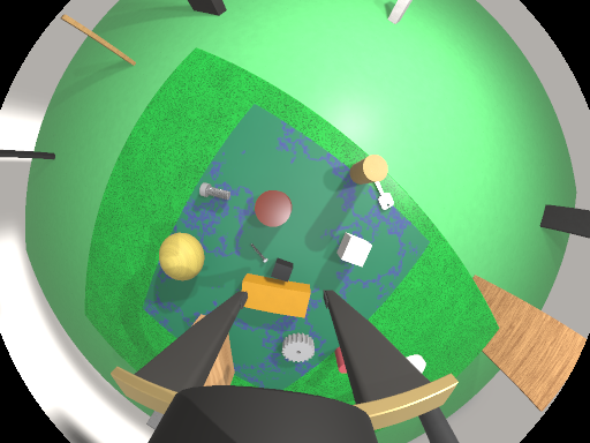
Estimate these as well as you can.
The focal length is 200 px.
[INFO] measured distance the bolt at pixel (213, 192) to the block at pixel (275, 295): 162 mm.
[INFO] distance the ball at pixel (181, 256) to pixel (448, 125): 1529 mm.
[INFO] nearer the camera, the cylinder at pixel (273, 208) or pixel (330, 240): The cylinder at pixel (273, 208).
